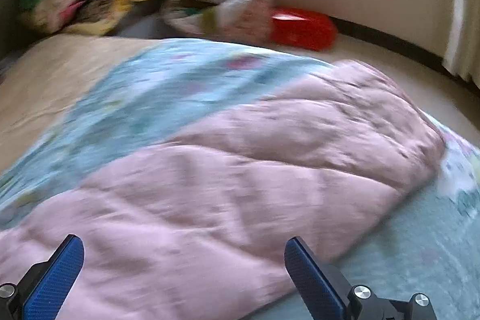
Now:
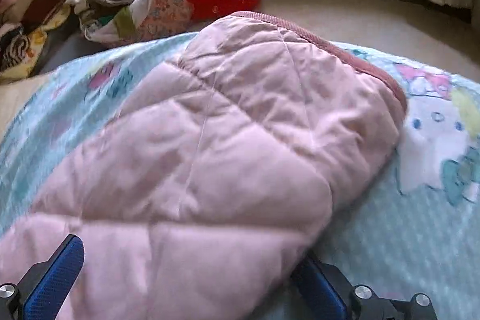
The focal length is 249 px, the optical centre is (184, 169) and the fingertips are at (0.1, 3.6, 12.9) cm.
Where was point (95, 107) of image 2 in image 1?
[240, 83]
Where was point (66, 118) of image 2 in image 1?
[200, 82]
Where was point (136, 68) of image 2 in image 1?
[281, 68]
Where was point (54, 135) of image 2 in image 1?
[185, 92]
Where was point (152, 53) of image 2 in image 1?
[293, 63]
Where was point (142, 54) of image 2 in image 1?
[286, 61]
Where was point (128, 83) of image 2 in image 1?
[275, 77]
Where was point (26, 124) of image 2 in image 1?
[137, 75]
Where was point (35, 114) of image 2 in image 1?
[149, 69]
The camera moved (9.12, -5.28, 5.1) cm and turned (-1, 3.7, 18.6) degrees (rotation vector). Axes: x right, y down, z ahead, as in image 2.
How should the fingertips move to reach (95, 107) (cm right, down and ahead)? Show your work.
Same point in image 1: (240, 83)
Lens distortion: too large to triangulate
Estimated depth ≈ 18.9 cm
Right of the camera ≈ -7.2 cm
Down from the camera ≈ -5.1 cm
From the fingertips = (right, down, depth) - fingertips = (-7.2, -5.1, 18.9) - (0.1, 3.6, 12.9) = (-7.3, -8.7, 6.0) cm
Would closing now pinch that exact spot? no
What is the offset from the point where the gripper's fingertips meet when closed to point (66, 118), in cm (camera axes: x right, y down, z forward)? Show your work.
Same point in image 1: (200, 82)
Lens distortion: too large to triangulate
Estimated depth ≈ 20.8 cm
Right of the camera ≈ -10.9 cm
Down from the camera ≈ -4.7 cm
From the fingertips = (right, down, depth) - fingertips = (-10.9, -4.7, 20.8) - (0.1, 3.6, 12.9) = (-11.0, -8.3, 7.9) cm
Would closing now pinch that exact spot? no
